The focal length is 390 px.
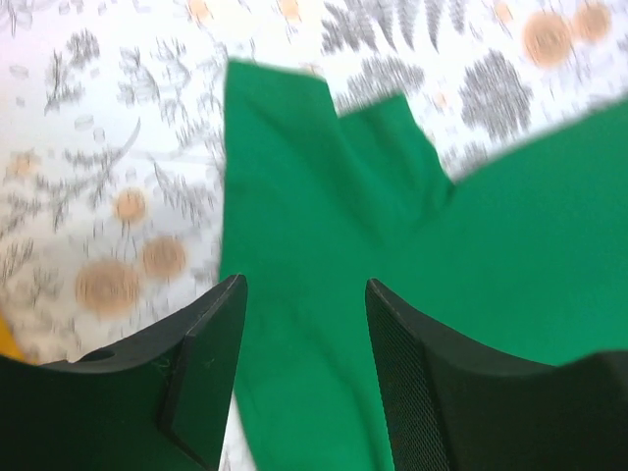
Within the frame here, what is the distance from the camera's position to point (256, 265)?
0.846ft

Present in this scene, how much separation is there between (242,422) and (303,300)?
9.5cm

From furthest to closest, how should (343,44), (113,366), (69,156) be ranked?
(343,44) → (69,156) → (113,366)

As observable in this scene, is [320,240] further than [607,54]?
No

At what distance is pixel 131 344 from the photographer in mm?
82

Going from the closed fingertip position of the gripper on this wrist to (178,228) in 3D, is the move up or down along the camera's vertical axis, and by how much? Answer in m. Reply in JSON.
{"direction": "up", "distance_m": 0.025}

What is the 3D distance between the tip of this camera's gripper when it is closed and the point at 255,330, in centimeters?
12.5

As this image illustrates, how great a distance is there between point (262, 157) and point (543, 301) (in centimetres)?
24.1

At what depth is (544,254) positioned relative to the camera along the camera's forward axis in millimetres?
294

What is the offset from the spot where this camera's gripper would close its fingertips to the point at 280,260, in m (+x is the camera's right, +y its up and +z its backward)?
(-0.016, 0.004, -0.110)

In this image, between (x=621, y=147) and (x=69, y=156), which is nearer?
(x=69, y=156)

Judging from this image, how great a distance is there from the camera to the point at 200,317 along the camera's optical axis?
0.101 metres

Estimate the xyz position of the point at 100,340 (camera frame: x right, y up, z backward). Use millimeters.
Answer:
(-135, -66, -250)

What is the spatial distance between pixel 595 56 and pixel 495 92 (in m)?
0.088

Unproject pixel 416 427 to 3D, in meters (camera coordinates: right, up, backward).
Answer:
(0.023, -0.040, -0.080)

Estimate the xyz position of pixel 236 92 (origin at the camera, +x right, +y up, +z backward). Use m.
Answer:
(-0.045, 0.095, -0.248)

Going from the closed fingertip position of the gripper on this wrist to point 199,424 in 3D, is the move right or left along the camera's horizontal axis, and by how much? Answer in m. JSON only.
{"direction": "left", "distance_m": 0.024}

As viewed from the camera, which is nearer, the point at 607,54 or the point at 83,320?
the point at 83,320

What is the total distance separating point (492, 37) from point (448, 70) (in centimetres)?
4.1

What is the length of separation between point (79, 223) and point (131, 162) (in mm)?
51

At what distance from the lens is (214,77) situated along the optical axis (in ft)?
0.810

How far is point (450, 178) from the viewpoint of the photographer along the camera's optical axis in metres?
0.279

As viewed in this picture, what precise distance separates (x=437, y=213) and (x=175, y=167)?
18.2 cm

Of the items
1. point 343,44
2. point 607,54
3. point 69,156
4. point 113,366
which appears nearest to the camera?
point 113,366

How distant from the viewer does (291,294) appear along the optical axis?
26.2 cm

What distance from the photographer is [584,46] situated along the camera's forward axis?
0.287 m

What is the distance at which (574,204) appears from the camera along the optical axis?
0.963 ft
